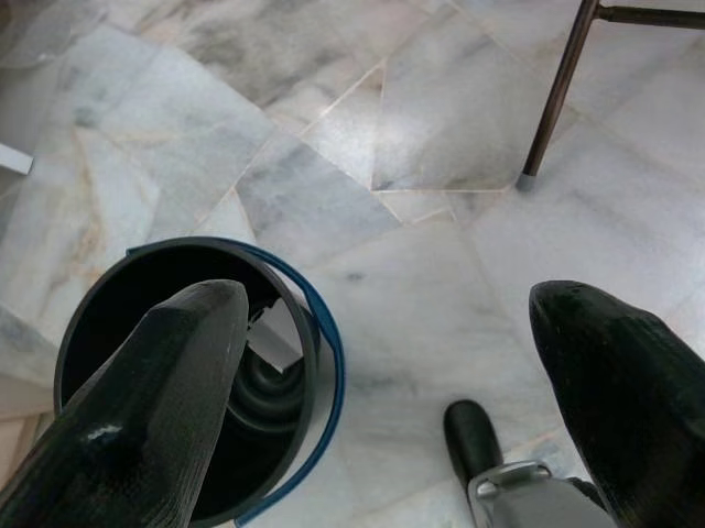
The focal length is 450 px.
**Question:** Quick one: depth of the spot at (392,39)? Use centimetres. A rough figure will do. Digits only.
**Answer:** 80

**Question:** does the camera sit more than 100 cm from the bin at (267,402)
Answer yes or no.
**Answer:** no

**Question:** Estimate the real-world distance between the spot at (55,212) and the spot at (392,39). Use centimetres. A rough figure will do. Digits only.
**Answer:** 74

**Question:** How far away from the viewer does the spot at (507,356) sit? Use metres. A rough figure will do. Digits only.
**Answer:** 0.66

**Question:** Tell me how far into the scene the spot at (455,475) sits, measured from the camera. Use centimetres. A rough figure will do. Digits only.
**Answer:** 65

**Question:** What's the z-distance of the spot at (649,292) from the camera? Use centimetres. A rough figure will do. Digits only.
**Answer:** 64

